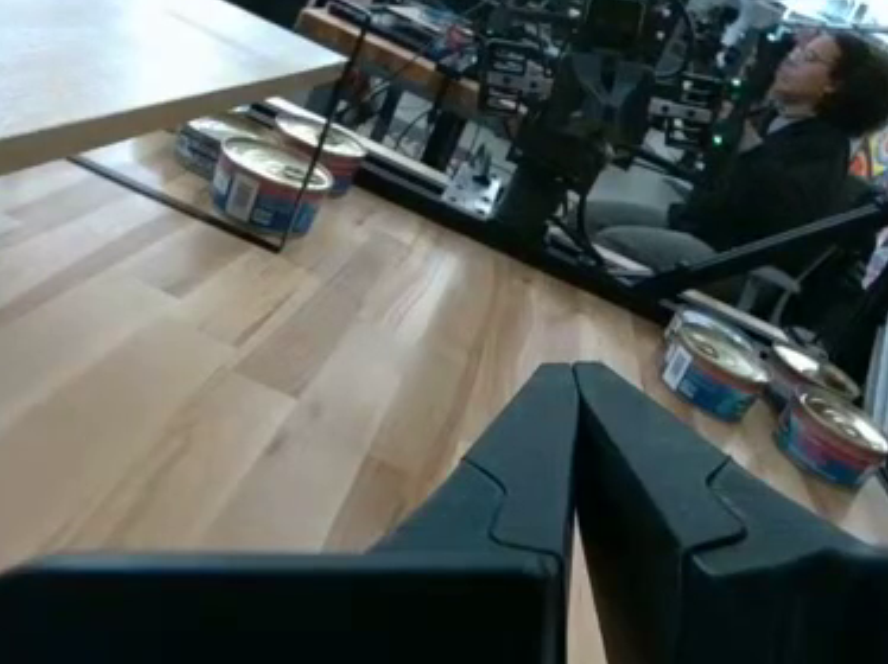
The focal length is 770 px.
[INFO] width of the blue-labelled can seen at 257,176 (mm): 77
